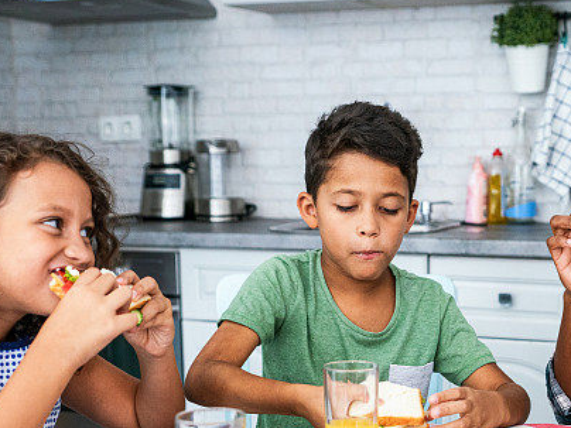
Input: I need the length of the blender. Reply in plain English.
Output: Somewhere around 37 centimetres.
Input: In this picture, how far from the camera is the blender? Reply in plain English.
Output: Looks like 418 centimetres.
